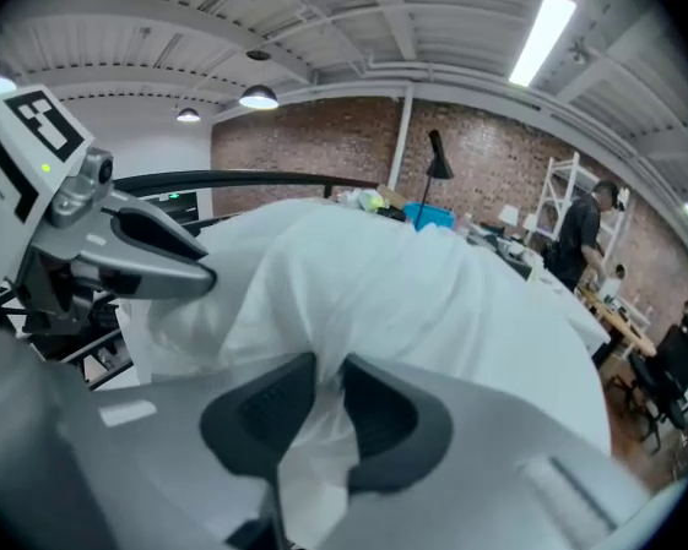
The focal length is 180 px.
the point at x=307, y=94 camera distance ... 2532 mm
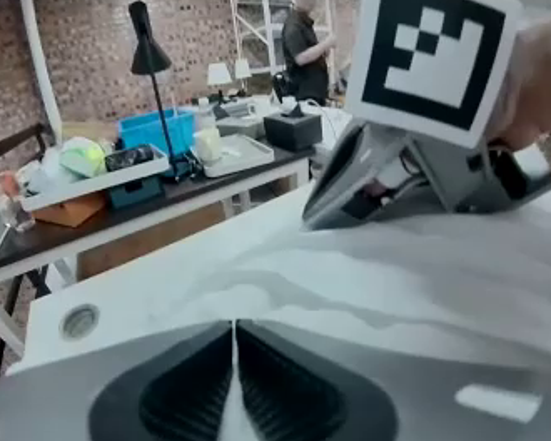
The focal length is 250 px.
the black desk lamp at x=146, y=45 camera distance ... 517 mm
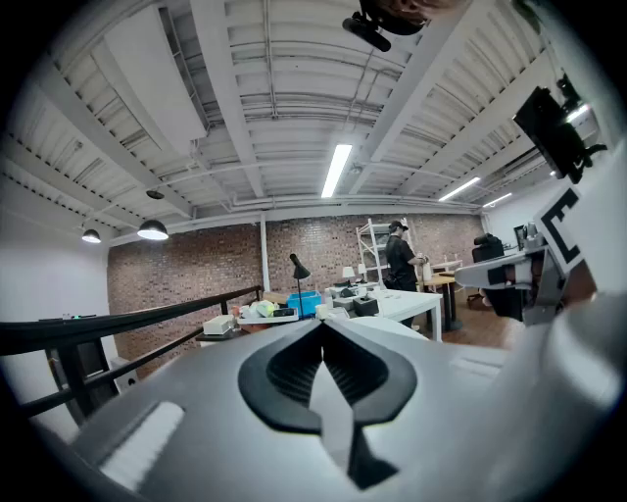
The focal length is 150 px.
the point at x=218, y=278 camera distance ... 2836 mm
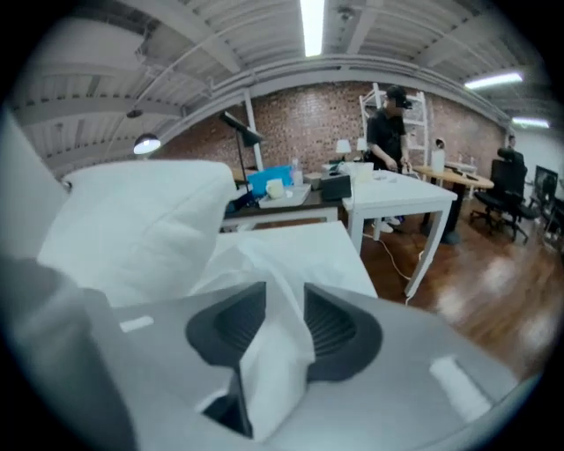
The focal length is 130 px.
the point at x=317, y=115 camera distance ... 2094 mm
